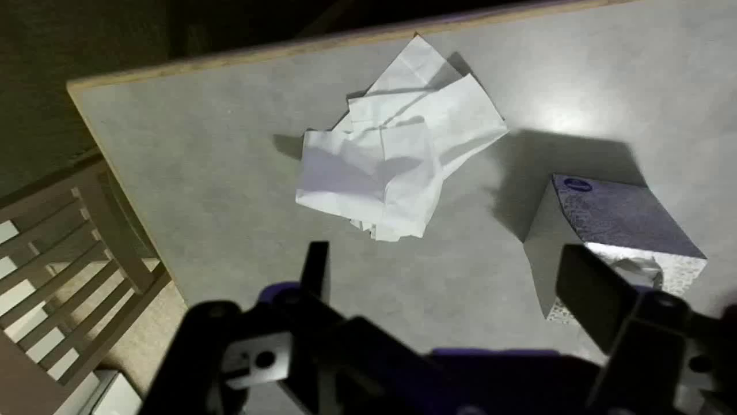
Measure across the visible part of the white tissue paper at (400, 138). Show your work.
Actual size ≈ 20.6 cm
Endpoints: (339, 215), (456, 71)
Size in pixels = √((456 - 339)² + (215 - 71)²) = 186 px
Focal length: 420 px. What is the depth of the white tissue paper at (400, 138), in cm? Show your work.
Depth = focal length · actual size / size in pixels = 420 · 20.6 / 186 = 46.5 cm
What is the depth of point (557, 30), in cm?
41.9
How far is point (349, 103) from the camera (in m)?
0.49
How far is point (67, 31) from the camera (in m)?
1.31
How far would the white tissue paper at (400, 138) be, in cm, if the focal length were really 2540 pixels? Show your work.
Depth = focal length · actual size / size in pixels = 2540 · 20.6 / 186 = 281.3 cm
